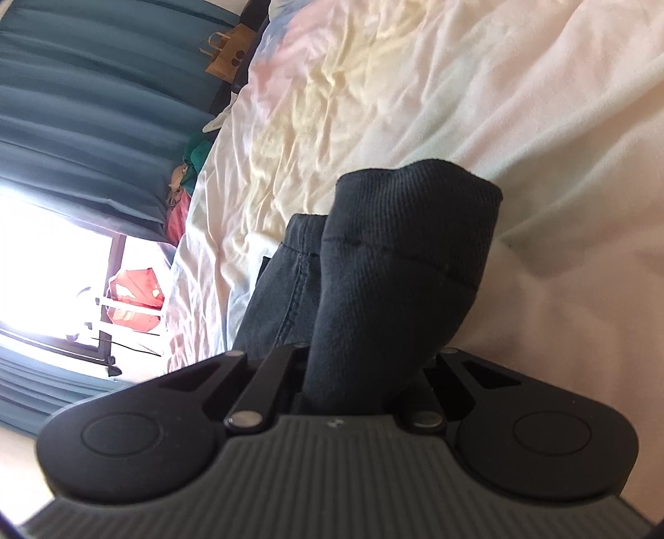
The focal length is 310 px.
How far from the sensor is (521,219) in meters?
0.114

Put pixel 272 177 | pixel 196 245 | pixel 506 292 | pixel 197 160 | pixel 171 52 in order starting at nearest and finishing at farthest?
pixel 506 292
pixel 272 177
pixel 196 245
pixel 197 160
pixel 171 52

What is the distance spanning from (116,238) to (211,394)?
76.22 inches

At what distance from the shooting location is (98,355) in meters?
1.511

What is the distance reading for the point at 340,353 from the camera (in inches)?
2.58

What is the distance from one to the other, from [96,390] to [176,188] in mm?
1382

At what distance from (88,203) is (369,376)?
167.4cm

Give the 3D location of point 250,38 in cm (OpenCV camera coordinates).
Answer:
(-43.6, -109.4, 121.2)

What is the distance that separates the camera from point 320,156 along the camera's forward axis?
0.999ft

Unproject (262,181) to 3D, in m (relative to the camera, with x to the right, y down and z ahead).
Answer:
(-0.105, -0.106, 0.412)

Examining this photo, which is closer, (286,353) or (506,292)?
(286,353)

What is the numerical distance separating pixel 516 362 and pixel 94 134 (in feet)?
6.112

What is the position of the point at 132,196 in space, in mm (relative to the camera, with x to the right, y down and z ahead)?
(-1045, -314, 1300)

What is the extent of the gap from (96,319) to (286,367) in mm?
1390

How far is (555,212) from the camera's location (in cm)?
10.0

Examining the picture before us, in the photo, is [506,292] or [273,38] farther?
[273,38]

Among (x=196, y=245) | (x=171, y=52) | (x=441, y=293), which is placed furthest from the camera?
(x=171, y=52)

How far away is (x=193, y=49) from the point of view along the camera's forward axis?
132.5cm

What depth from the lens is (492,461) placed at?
4.2 cm

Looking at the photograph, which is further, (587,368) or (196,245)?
(196,245)

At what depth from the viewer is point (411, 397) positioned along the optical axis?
0.212 ft

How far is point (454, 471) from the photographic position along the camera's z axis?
41 mm

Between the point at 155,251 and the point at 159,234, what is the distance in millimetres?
107
